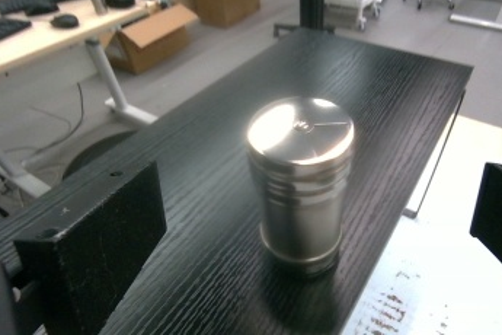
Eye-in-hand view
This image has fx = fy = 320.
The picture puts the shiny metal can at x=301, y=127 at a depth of 5 inches.
